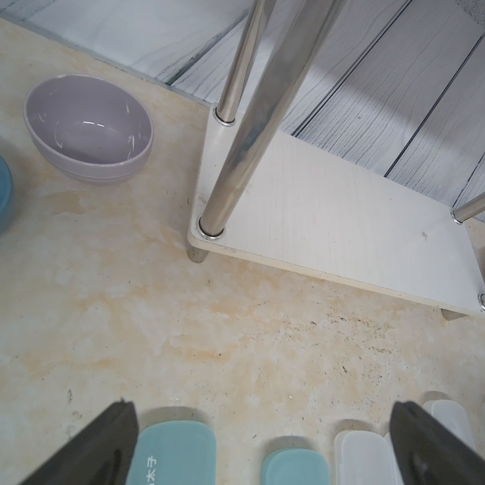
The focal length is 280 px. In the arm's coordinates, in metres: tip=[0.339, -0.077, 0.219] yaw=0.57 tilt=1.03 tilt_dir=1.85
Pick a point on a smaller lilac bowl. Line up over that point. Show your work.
Smaller lilac bowl: at (88, 123)
Spot straight below the gripper: (162, 412)
Error right in the picture ≈ -0.126 m
Error up in the picture ≈ 0.270 m
Picture right, in the arm's axes = (cos(yaw), sin(yaw)) = (cos(0.57), sin(0.57)) = (0.842, 0.540)
Picture up, in the arm's axes = (-sin(yaw), cos(yaw)) = (-0.540, 0.842)
Move = error right * picture right + error up * picture up = -0.126 * (0.842, 0.540) + 0.270 * (-0.540, 0.842) = (-0.252, 0.159) m
Goal = tip + move = (0.339, -0.077) + (-0.252, 0.159) = (0.087, 0.082) m
Length of the move = sqrt((-0.252)^2 + 0.159^2) = 0.298 m
Already lined up (within 0.02 m)? 0.298 >= 0.02, so no
